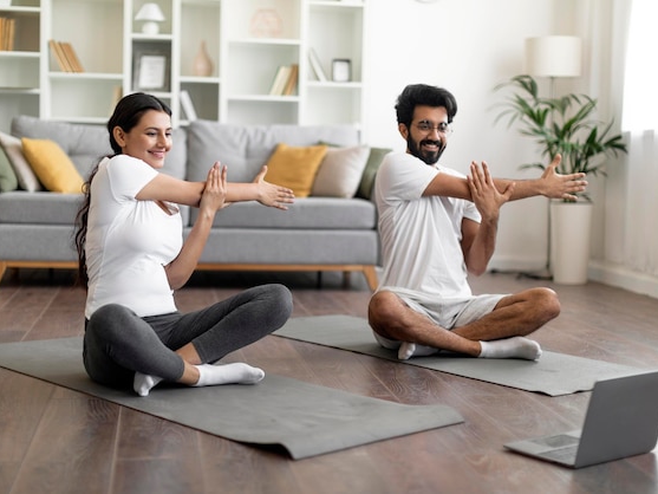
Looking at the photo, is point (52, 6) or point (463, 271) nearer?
point (463, 271)

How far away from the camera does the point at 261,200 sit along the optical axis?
9.69 ft

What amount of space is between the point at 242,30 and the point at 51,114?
141 centimetres

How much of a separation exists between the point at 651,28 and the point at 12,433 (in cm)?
460

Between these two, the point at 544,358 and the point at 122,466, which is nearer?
the point at 122,466

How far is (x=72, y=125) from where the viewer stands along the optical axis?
6186 mm

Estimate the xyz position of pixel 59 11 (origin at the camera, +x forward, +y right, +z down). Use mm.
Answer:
(7034, -1795, -1571)

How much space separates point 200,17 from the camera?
717 centimetres

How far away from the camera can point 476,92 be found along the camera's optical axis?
724 cm

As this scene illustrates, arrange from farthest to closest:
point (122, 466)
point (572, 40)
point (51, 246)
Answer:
point (572, 40) > point (51, 246) > point (122, 466)

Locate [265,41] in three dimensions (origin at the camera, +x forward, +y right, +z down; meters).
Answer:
(6.96, -0.42, -1.35)

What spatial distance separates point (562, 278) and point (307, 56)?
2244 millimetres

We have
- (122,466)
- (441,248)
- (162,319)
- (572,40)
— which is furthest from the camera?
(572,40)

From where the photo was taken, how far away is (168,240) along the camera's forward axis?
295 cm

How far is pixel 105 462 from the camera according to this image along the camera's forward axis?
2.24 m

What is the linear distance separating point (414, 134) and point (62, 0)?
423 cm

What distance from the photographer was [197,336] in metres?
3.00

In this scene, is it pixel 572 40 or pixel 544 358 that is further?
pixel 572 40

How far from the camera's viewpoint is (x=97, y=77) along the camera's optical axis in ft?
22.4

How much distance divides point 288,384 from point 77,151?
3.49 m

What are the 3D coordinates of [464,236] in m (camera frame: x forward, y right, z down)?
(3.68, 0.48, -0.04)

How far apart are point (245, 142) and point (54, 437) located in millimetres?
3971

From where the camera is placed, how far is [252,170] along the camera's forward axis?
617 cm
